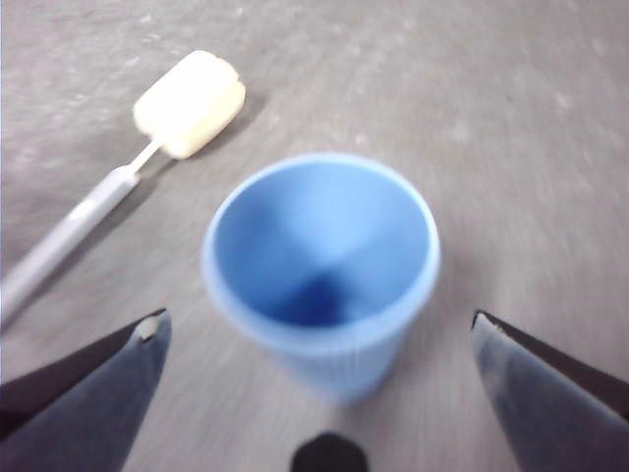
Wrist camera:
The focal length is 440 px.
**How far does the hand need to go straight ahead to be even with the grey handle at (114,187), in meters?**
0.177 m

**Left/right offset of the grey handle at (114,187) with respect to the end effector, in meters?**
left: 0.140 m

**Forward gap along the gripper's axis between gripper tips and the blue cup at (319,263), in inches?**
3.2 in

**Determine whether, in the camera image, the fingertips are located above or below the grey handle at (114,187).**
below

